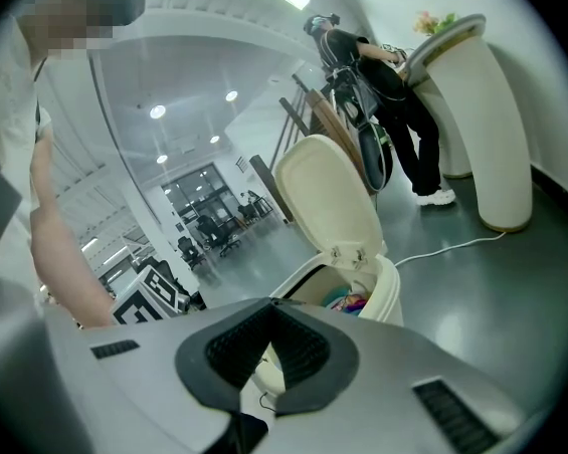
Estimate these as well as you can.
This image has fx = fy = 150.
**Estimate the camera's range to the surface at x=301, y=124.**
3.6 meters

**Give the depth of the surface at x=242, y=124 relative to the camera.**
2.5 meters

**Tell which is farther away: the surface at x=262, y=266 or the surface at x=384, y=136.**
The surface at x=262, y=266

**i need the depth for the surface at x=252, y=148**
2.6 meters

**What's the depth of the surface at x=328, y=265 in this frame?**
0.3 meters

